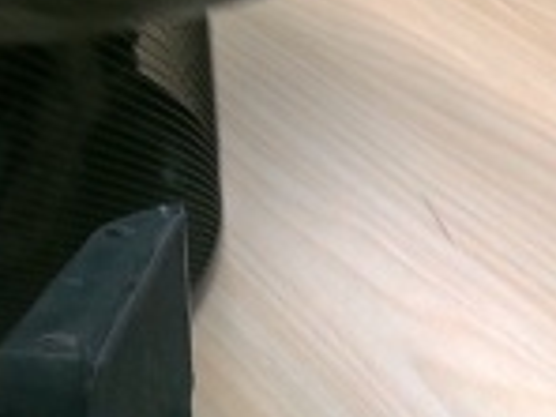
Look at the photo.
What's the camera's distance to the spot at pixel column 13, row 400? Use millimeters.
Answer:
71 mm
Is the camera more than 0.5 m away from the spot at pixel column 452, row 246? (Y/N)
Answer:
N
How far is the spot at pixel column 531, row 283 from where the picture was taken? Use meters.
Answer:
0.308 m
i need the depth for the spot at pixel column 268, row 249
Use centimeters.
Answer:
32.6 cm
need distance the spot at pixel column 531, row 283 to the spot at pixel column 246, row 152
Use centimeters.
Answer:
13.4 cm
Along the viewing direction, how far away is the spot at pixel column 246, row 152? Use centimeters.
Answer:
36.1 cm
